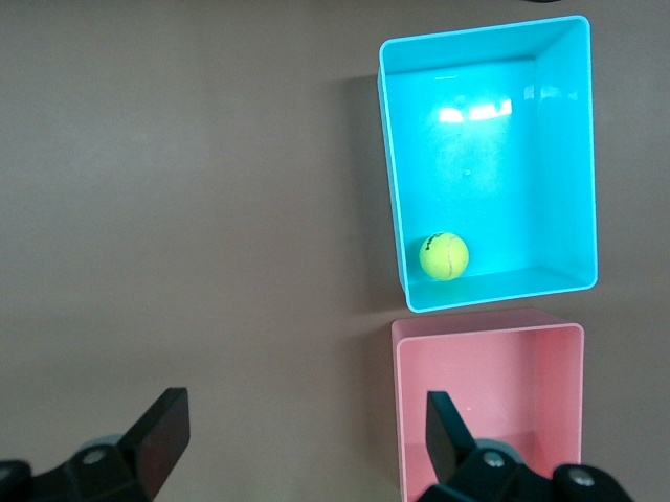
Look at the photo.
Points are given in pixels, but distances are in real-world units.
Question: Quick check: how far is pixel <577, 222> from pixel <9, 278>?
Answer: 78.9 centimeters

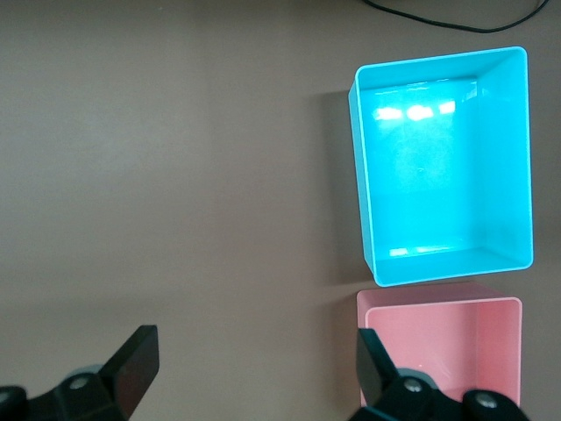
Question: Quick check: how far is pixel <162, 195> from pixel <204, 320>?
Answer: 23.8 centimeters

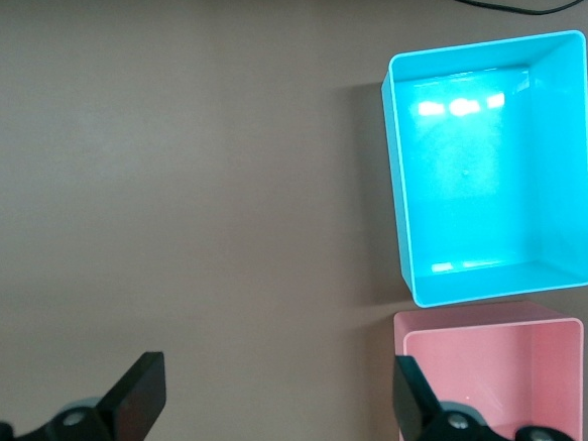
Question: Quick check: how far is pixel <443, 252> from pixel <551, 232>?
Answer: 15.7 centimeters

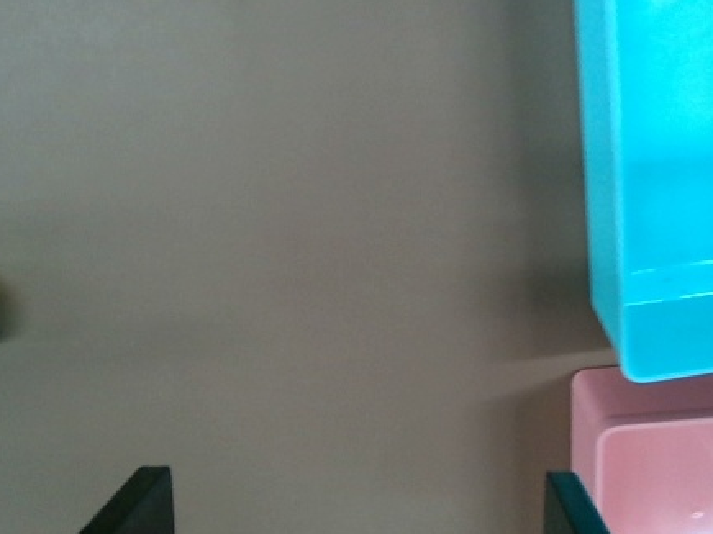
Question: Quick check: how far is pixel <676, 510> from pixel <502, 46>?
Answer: 43.3 centimeters

